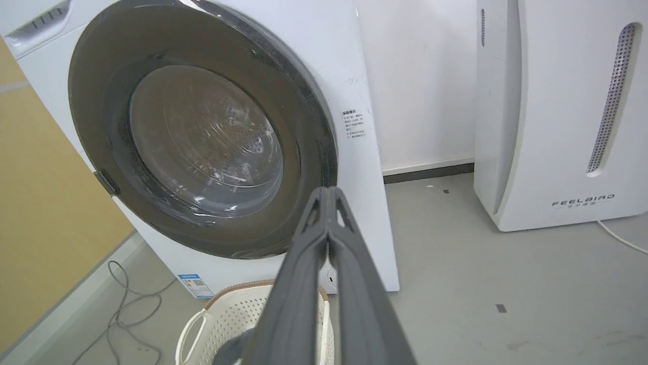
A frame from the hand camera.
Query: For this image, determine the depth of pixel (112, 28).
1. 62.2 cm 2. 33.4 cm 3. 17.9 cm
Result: 2
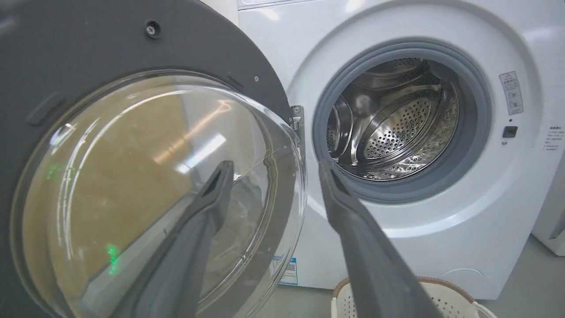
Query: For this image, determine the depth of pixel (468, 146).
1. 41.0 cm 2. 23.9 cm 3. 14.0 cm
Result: 1
